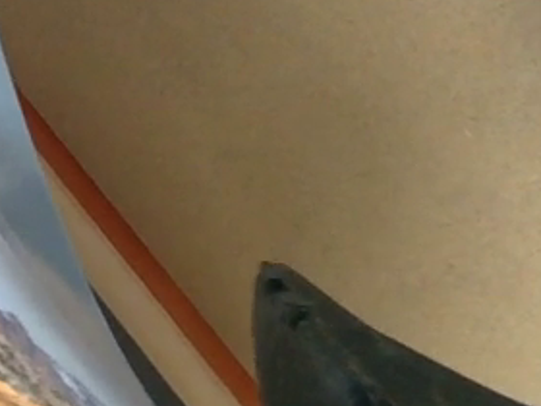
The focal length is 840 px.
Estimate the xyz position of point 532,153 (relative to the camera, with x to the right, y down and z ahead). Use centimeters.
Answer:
(5.9, -1.2, 20.6)

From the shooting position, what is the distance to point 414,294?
0.221m

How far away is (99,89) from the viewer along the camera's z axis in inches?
9.21

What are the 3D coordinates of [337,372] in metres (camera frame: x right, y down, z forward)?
(0.007, 0.019, 0.096)

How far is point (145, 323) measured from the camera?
0.756ft

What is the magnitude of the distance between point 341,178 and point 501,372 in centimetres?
6.1

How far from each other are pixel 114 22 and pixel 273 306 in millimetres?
124

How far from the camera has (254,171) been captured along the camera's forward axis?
0.226m

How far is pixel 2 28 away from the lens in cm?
23.8

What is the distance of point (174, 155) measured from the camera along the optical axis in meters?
0.231

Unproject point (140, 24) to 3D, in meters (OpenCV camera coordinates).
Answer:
(-0.036, -0.049, 0.226)

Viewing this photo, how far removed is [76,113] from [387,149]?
89mm

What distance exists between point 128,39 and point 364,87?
0.066 m

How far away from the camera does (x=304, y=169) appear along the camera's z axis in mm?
222

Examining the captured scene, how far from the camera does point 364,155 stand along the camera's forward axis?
216 millimetres

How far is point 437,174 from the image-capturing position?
213mm

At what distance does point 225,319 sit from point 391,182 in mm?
61
